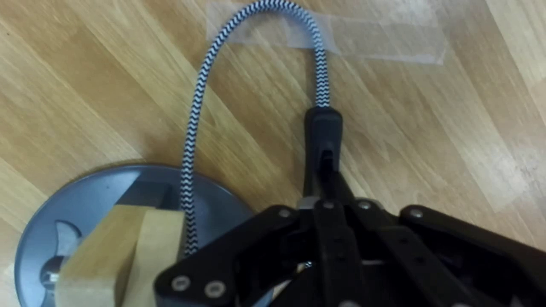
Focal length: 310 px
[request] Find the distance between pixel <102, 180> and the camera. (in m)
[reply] 0.160 meters
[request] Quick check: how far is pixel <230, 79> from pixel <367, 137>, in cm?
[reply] 8.3 centimeters
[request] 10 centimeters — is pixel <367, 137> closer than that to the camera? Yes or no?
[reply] no
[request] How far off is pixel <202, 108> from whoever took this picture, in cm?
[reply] 16.3 centimeters
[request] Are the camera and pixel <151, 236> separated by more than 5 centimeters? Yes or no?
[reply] yes
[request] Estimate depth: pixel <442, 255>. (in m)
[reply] 0.110 meters
